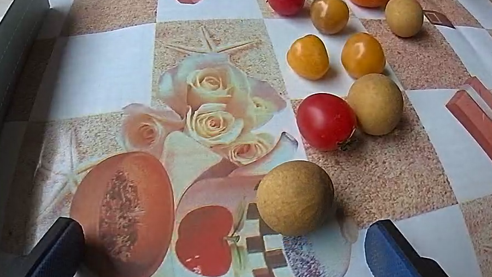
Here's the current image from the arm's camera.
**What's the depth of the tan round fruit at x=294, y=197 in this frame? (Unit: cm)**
Maybe 9.9 centimeters.

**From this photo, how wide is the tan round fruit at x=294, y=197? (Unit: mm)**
Probably around 25 millimeters.

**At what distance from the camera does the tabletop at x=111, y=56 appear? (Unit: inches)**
The depth is 6.7 inches.

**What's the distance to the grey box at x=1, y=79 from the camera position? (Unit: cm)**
Around 14.5 centimeters.

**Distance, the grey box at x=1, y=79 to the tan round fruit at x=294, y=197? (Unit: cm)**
Around 15.0 centimeters.

